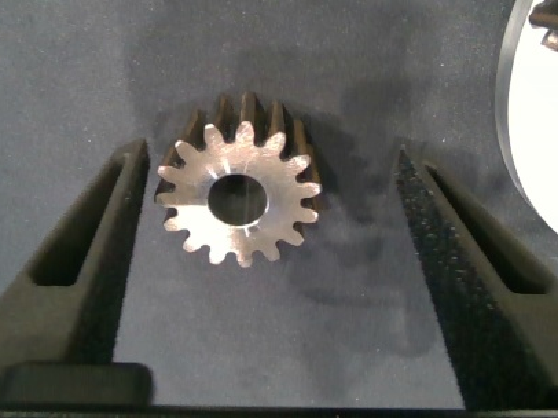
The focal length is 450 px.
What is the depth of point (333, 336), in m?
0.168
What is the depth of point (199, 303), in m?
0.165
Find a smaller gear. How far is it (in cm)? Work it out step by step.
Position in the image: (238, 198)
Edge pixels: (159, 202), (312, 162)
Apparent size = sqrt((312 - 159)^2 + (202 - 162)^2) = 158 px
Actual size ≈ 3.9 cm
Distance = focal length * actual size / apparent size = 450 * 3.9 / 158 = 11.1 cm
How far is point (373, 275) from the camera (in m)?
0.156
